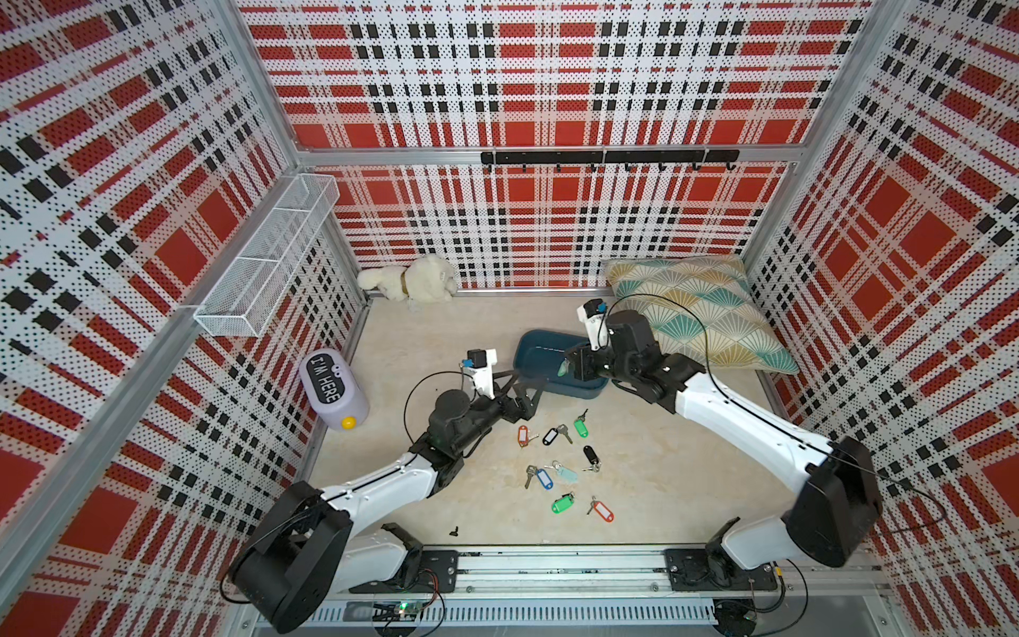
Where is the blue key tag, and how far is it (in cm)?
(546, 482), 86.1 cm
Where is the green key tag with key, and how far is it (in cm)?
(579, 422), 95.1 cm
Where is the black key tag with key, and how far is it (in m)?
(588, 452), 0.902 m
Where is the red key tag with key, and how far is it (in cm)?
(601, 508), 82.0 cm
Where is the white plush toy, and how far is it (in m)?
(429, 277), 1.136 m
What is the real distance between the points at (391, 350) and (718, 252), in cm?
100.4
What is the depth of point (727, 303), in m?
0.977
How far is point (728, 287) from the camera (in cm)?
101.6
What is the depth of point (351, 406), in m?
0.876
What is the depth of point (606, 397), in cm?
99.8
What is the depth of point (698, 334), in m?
0.949
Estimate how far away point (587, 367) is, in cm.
71.3
